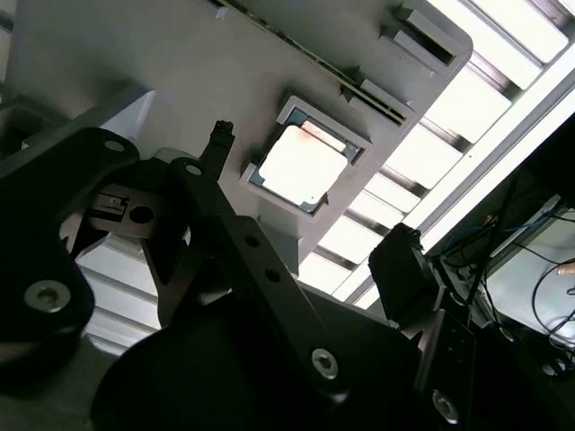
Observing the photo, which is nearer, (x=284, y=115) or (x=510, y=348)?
(x=510, y=348)

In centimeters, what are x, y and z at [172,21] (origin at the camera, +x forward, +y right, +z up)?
(18.5, -5.9, 10.1)

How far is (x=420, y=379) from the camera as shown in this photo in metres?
0.071

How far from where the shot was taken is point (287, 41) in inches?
6.80

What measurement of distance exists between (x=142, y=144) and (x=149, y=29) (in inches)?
2.64

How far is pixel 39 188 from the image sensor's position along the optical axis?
0.073m

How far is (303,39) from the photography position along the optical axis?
0.189 m

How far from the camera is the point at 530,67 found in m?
0.202

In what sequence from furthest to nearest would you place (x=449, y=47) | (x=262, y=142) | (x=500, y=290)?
(x=500, y=290) → (x=262, y=142) → (x=449, y=47)

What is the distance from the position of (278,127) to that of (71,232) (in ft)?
0.506

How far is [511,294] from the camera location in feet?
4.186

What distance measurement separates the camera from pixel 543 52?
0.648ft

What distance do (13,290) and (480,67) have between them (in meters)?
0.234

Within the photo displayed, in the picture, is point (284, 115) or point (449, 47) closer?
point (449, 47)

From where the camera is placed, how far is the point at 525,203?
1124 mm

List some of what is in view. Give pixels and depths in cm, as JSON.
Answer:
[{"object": "cpu", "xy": [302, 166], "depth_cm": 21.3}]

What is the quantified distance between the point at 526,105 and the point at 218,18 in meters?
0.187

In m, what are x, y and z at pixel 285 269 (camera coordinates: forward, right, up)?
(0.082, 0.000, -0.013)
